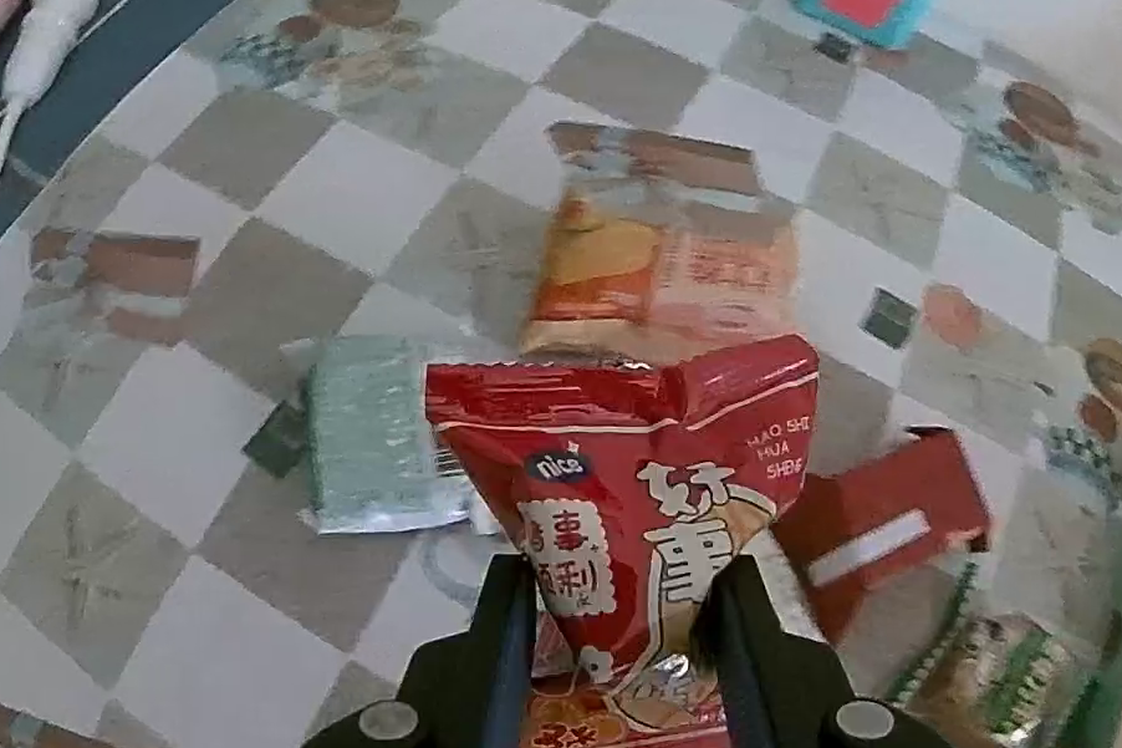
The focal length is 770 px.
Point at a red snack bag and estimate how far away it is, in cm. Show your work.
Position in the image: (635, 479)
Opposite edges: (619, 367), (649, 727)
Span in the image = sqrt((649 - 619)^2 + (727 - 367)^2) = 361 px
Physical span: about 6.1 cm
Distance from the camera = focal length * physical span / span in the image = 770 * 6.1 / 361 = 13.0 cm
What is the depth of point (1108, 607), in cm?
26.7
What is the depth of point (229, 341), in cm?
26.4
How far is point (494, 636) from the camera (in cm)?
9.4
